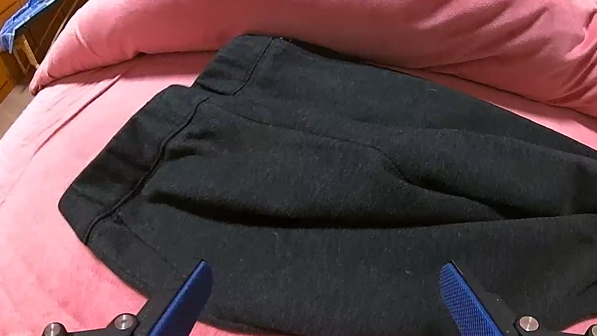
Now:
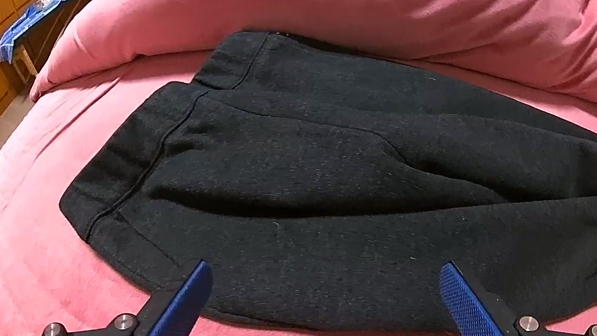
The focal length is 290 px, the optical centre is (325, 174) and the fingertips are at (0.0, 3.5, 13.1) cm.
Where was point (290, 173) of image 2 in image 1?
[291, 185]
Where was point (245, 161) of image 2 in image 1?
[246, 170]
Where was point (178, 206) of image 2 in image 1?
[177, 212]
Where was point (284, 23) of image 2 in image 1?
[287, 28]
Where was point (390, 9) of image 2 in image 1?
[395, 18]
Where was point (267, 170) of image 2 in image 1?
[267, 181]
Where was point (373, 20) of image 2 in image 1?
[377, 28]
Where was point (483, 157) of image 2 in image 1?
[481, 175]
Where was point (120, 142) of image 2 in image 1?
[120, 146]
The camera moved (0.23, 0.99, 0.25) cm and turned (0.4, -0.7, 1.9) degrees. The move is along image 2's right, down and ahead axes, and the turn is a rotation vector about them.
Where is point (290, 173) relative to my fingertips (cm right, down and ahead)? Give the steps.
Match in image 1: (291, 185)
Lens distortion: small
With the camera's turn undone = (291, 185) rotated by (-0.4, 0.7, -1.9) degrees = (295, 188)
Disparity in y = 188 - 173 = 15 px
Pixels from centre = 188 - 174 = 14 px
Depth = (focal length * move down - pixels from centre * move ahead) / disparity = (290 * 0.99 - 14 * 0.25) / 15 = (287.1 - 3.5) / 15 = 283.6 / 15 = 18.9 cm
Right of the camera = (x - centre x) * depth / focal length = (290 - 325) * 18.9 / 290 = -2.3 cm
Down from the camera = (y - centre y) * depth / focal length = (173 - 174) * 18.9 / 290 = -0.1 cm
From the fingertips = (right, down, depth) - fingertips = (-2.3, -0.1, 18.9) - (0.0, 3.5, 13.1) = (-2.3, -3.6, 5.8) cm
Between the fingers? no
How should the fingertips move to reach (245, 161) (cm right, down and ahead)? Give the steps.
Match in image 1: (246, 170)
Lens distortion: small
With the camera's turn undone = (246, 170) rotated by (-0.4, 0.7, -1.9) degrees = (250, 175)
Disparity in y = 175 - 161 = 14 px
Pixels from centre = 175 - 174 = 1 px
Depth = (focal length * move down - pixels from centre * move ahead) / disparity = (290 * 0.99 - 1 * 0.25) / 14 = (287.1 - 0.25) / 14 = 286.85 / 14 = 20.5 cm
Right of the camera ≈ -5.8 cm
Down from the camera ≈ -1.0 cm
From the fingertips = (right, down, depth) - fingertips = (-5.8, -1.0, 20.5) - (0.0, 3.5, 13.1) = (-5.8, -4.5, 7.4) cm
Between the fingers? no
